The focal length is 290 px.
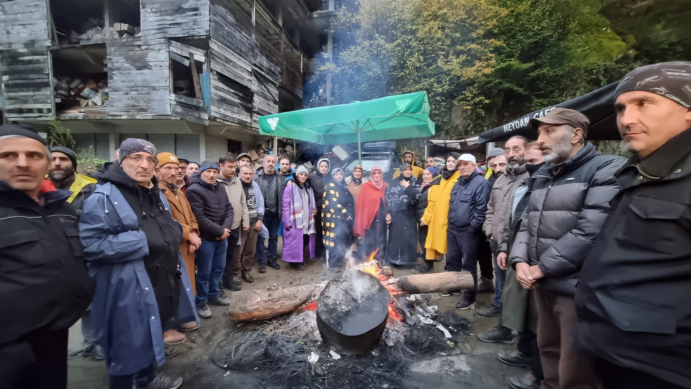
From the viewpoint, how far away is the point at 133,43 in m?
11.2

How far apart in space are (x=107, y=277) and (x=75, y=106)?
48.8ft

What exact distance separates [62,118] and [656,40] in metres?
26.6

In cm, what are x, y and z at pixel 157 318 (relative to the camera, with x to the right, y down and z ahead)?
(-153, 101, 239)

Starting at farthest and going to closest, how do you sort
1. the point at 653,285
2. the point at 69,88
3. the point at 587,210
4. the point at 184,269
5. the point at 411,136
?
the point at 69,88 → the point at 411,136 → the point at 184,269 → the point at 587,210 → the point at 653,285

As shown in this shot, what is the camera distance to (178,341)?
11.7 ft

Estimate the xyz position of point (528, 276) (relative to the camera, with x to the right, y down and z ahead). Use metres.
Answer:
(1.42, 0.63, 2.27)

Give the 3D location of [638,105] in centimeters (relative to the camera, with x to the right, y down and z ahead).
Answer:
(140, -43, 141)

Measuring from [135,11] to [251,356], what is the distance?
16.5 meters

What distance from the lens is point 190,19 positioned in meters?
11.3

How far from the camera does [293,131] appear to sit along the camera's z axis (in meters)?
6.93

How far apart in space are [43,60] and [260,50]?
868 centimetres

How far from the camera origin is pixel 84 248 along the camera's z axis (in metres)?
2.13

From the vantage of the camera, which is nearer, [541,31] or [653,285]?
[653,285]

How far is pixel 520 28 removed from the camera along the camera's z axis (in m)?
15.8

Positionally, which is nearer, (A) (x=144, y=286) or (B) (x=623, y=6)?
(A) (x=144, y=286)

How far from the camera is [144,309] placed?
2.34 m

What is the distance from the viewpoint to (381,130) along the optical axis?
25.0ft

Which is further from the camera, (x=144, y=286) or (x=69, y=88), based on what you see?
(x=69, y=88)

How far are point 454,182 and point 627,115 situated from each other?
151 inches

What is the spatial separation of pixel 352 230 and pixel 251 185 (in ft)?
7.34

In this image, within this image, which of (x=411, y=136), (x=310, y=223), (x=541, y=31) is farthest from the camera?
(x=541, y=31)

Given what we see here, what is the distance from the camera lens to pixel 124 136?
13.5 meters
